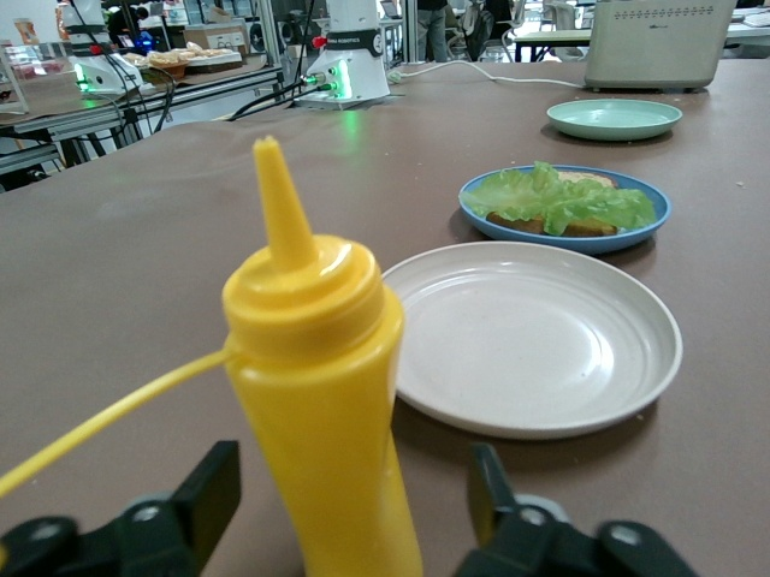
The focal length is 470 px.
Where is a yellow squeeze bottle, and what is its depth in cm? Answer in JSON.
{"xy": [311, 311], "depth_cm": 10.8}
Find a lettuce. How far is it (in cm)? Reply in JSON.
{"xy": [511, 192], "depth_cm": 44.7}
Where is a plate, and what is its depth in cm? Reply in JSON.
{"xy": [533, 341], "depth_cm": 30.8}
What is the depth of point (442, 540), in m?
0.20
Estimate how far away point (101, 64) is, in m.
1.49
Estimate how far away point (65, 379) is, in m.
0.31
